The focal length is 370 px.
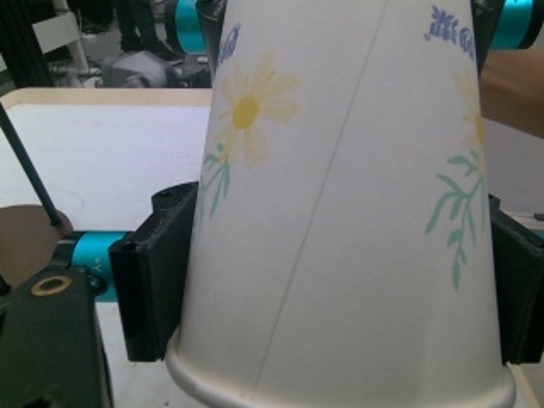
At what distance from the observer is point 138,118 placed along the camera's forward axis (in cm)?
46.1

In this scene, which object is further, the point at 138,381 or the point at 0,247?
the point at 0,247

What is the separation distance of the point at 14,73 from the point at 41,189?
1150 millimetres

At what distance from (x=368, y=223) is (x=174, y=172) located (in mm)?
330

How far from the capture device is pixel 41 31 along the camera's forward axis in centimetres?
192.7

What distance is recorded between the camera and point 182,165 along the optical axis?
1.221 ft

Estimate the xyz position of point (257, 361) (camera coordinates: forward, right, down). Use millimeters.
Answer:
(57, -2, 24)

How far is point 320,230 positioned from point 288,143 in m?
0.01

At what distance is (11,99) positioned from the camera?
530 millimetres

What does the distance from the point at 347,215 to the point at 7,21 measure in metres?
1.38

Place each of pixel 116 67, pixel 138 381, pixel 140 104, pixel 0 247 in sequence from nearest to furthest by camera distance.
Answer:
pixel 138 381 → pixel 0 247 → pixel 140 104 → pixel 116 67

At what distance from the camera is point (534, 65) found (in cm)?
26.6

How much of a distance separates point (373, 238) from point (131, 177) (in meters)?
0.34

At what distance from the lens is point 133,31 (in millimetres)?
2651

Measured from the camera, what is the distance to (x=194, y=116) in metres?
0.46

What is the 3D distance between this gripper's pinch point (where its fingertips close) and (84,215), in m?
0.26

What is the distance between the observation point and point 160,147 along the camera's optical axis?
1.326ft

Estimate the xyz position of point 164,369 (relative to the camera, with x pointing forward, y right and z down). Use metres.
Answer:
(0.203, -0.059, 0.091)

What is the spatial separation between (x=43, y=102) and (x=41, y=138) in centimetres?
13.8

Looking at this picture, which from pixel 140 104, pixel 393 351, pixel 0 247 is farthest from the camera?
pixel 140 104

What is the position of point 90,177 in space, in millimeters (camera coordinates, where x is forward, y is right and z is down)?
(356, -171, -25)

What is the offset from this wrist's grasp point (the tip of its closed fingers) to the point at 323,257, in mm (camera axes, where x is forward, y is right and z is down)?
(-59, -7, 0)

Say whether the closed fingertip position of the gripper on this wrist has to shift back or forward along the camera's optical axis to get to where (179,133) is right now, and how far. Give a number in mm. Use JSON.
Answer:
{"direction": "forward", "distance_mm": 316}

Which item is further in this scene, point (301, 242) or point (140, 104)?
point (140, 104)

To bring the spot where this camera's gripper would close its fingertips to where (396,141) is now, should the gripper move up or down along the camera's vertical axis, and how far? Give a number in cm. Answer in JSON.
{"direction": "up", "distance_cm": 1.7}

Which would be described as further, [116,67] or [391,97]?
[116,67]

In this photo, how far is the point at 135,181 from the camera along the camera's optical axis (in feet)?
1.15
